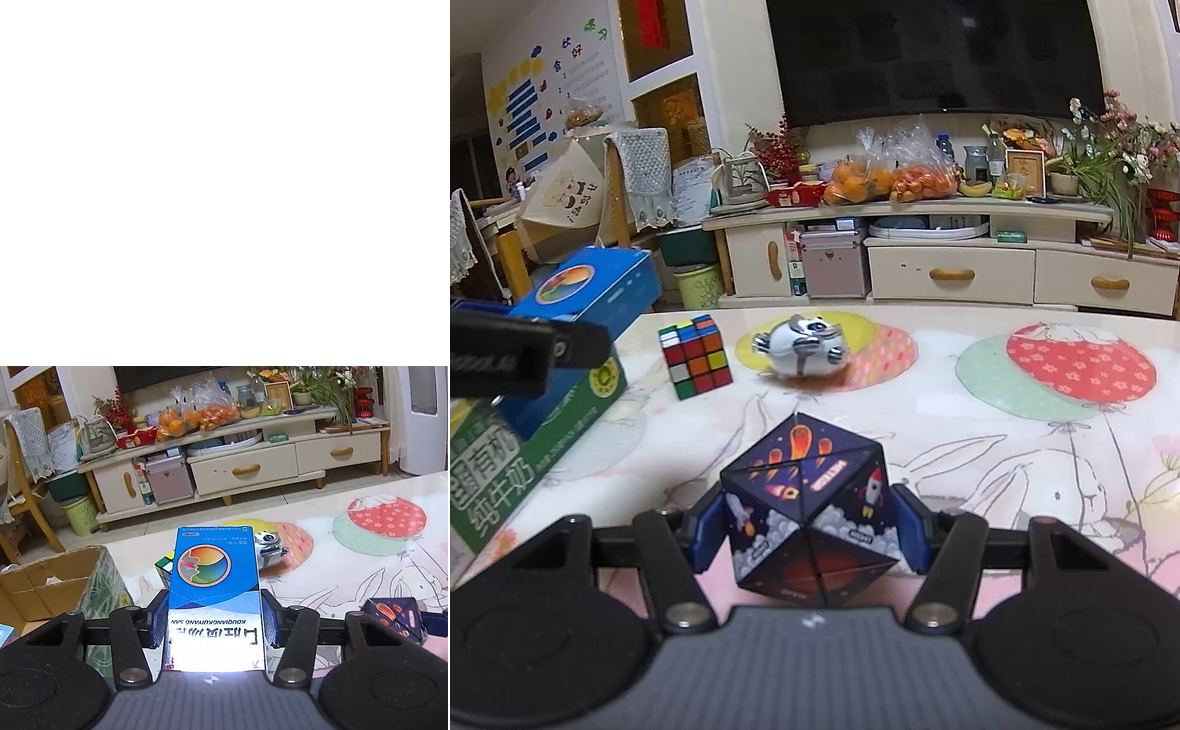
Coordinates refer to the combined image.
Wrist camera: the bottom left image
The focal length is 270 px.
Q: How far is the open brown cardboard carton near column 29, row 591 from where the picture was taken in cm?
A: Roughly 29.1 cm
Q: The blue rectangular medicine box near column 214, row 584 to the point at column 109, row 505, how far in cm?
A: Roughly 139.4 cm
Q: How far off is the blue rectangular medicine box near column 214, row 584 from whoever took this picture in cm?
A: Roughly 13.0 cm
Q: Camera distance of the point at column 208, row 376 in cm?
A: Roughly 115.9 cm
